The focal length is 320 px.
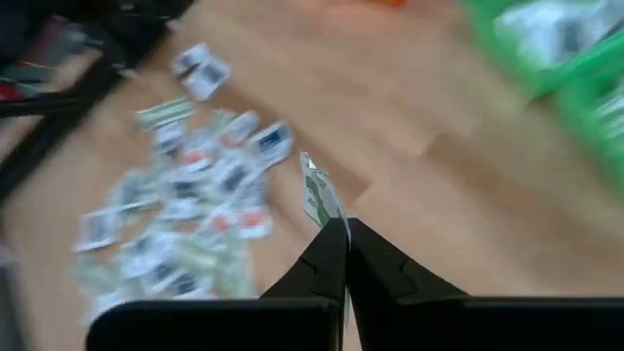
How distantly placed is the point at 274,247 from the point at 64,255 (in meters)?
0.31

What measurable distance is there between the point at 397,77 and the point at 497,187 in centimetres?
15.0

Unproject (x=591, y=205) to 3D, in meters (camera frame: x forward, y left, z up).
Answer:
(0.233, -0.205, -0.023)

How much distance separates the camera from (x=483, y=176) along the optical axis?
26.7cm

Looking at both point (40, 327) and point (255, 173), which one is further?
point (40, 327)

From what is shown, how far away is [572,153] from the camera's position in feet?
0.82

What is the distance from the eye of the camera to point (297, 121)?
358mm

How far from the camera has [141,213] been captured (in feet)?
1.27

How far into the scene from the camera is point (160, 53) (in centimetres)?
50.5

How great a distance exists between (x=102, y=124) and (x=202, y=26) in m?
0.22

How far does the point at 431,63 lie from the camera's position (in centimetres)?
32.4

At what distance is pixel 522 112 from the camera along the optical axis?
0.27 meters

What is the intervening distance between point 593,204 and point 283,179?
0.865ft

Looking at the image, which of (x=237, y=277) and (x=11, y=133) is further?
(x=11, y=133)

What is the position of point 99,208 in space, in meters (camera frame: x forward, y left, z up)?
(0.419, 0.291, -0.045)

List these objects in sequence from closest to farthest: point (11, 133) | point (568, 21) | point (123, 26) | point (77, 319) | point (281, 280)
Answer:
point (281, 280)
point (568, 21)
point (77, 319)
point (123, 26)
point (11, 133)

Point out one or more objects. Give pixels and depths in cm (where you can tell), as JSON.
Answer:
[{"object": "green-and-white strip packet", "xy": [319, 196]}, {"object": "wooden tabletop", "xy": [439, 224], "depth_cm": 26.5}, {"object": "green bin", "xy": [556, 58]}]

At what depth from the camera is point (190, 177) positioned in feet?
1.24
